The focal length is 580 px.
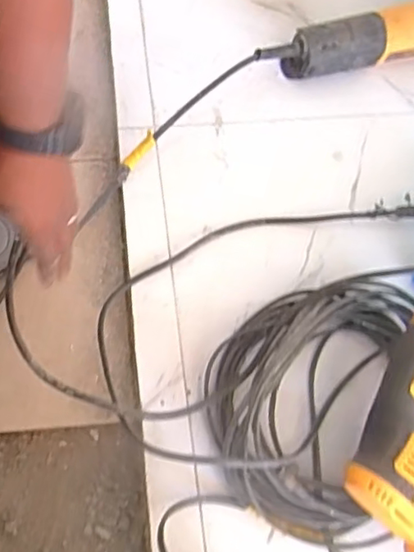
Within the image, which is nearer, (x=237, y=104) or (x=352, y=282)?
(x=352, y=282)

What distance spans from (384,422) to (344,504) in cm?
10.1

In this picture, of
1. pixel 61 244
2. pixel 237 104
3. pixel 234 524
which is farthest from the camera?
pixel 237 104

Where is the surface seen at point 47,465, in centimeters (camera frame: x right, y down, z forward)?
(-17.0, 20.0, 59.9)

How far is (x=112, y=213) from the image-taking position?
649 mm

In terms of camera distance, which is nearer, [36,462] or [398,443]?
[398,443]

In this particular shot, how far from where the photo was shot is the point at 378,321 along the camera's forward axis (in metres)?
0.628

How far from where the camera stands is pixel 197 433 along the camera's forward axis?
59.0 centimetres

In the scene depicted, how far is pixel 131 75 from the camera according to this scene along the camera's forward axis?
0.682m

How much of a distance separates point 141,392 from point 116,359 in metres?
0.047

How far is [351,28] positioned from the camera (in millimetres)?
674

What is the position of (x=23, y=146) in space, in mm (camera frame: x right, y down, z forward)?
(-136, -96, 412)

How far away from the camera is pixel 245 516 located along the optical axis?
0.583 metres

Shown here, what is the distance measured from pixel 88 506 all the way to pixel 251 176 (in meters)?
0.400

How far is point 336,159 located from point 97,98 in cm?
28.9

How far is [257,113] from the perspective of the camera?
69.8 centimetres

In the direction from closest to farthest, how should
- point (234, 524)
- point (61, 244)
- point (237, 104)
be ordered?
point (61, 244) → point (234, 524) → point (237, 104)

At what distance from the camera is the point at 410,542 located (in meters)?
0.540

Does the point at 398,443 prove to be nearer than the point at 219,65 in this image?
Yes

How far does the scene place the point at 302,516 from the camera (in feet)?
1.847

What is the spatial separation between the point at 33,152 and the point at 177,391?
294 millimetres

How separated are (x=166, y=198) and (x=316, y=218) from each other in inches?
6.57

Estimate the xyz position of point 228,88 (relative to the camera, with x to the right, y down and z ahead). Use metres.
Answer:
(0.021, -0.221, 0.690)
